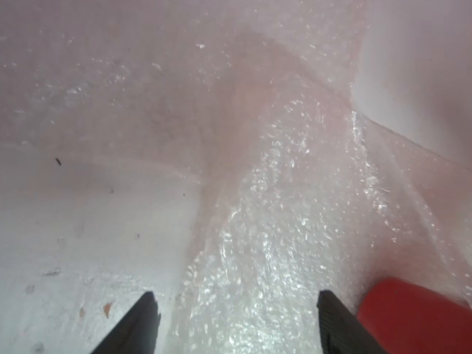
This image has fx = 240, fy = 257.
Need depth of the red mug at x=422, y=331 from the camera. Roughly is fine.
=> ~16 centimetres
How far is the red mug at x=422, y=331 displaced sideways from the gripper fingers? Roughly is fine.
=> 12 centimetres to the right
Operator here: in the gripper camera, should I jog up or down to aim at the red mug at x=422, y=331?
=> Down
